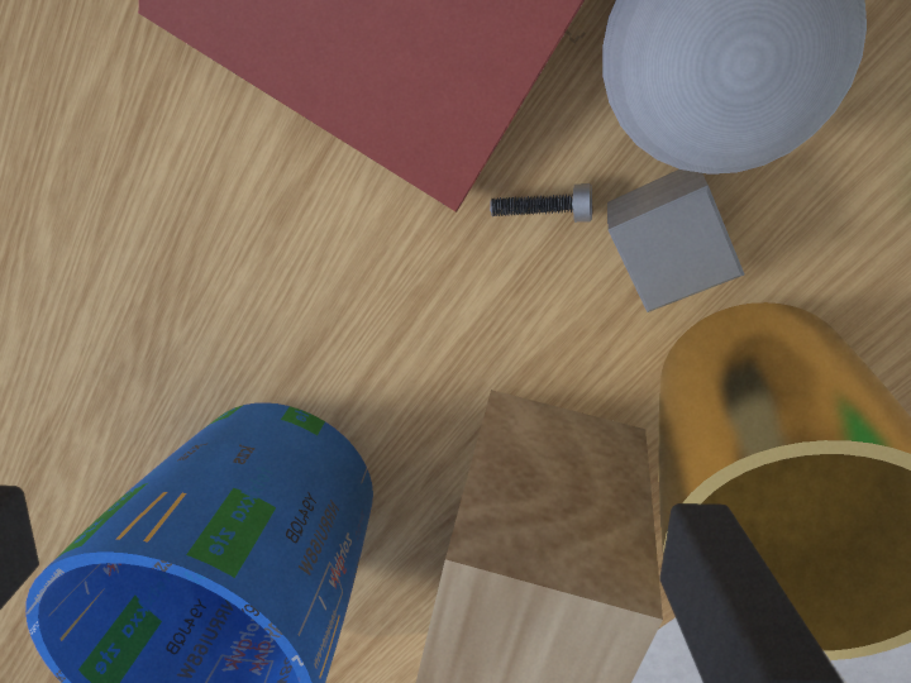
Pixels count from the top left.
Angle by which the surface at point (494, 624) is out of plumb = 90°
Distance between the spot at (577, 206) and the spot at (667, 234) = 3 cm
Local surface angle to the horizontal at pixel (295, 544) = 85°
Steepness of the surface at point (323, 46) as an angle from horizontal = 21°
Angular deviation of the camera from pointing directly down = 30°
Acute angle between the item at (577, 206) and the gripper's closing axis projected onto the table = 8°
